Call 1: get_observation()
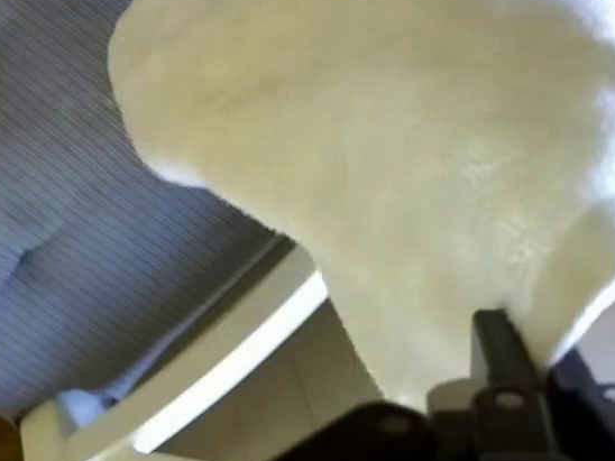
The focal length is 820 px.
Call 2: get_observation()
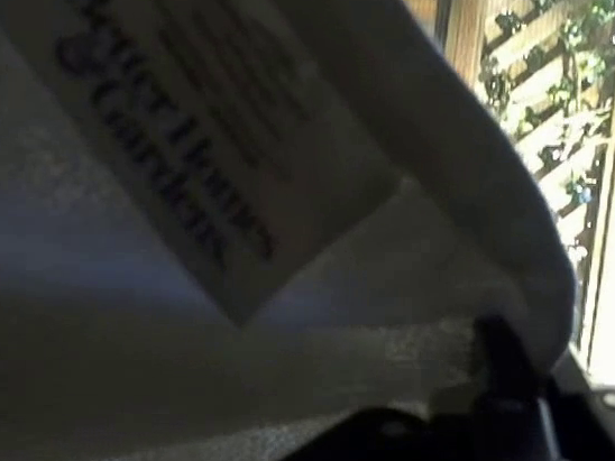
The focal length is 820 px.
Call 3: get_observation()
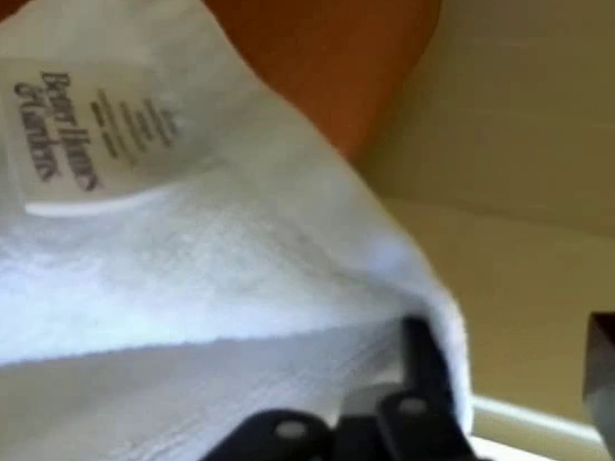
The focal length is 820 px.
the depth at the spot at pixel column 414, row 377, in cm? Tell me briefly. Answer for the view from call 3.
About 14.1 cm from the camera.
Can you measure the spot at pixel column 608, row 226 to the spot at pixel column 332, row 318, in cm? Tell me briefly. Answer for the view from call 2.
About 145.4 cm apart.
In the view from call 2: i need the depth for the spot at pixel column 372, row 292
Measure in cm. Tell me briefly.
It's roughly 15.4 cm from the lens.
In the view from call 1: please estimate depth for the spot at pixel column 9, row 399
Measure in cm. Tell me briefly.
That's 52.6 cm.
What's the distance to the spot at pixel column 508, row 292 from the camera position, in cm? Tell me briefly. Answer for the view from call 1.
Around 15.5 cm.
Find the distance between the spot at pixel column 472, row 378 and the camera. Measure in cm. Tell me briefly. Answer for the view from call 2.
I'd estimate 15.5 cm.
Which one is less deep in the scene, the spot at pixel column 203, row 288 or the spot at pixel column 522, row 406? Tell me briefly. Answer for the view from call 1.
It's the spot at pixel column 522, row 406.
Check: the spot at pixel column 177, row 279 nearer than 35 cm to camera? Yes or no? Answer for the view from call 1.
No.
